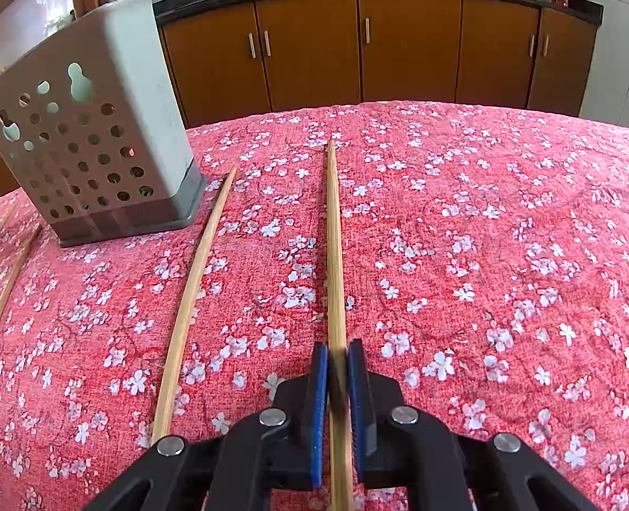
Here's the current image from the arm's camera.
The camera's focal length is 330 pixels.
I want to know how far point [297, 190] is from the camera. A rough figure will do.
21 cm
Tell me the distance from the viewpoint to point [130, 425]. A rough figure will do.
11 cm
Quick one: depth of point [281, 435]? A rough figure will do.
7 cm
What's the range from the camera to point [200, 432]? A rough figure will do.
11 cm
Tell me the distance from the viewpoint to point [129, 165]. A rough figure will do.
17 cm
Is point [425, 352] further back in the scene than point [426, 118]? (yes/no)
no
